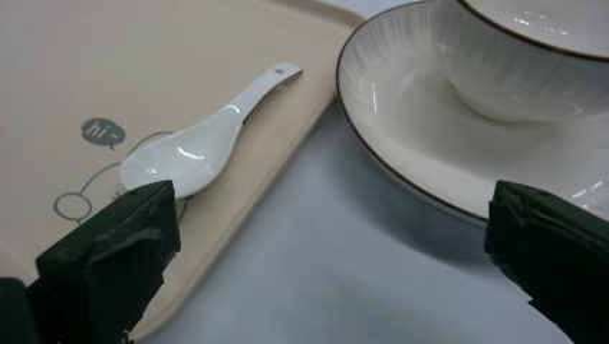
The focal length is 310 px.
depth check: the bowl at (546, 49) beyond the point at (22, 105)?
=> Nope
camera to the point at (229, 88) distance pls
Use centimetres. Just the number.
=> 21.4
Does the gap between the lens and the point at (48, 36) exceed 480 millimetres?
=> Nope
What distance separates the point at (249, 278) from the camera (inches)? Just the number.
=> 5.8
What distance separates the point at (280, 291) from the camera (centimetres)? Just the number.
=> 14.5
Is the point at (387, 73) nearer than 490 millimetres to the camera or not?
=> Yep
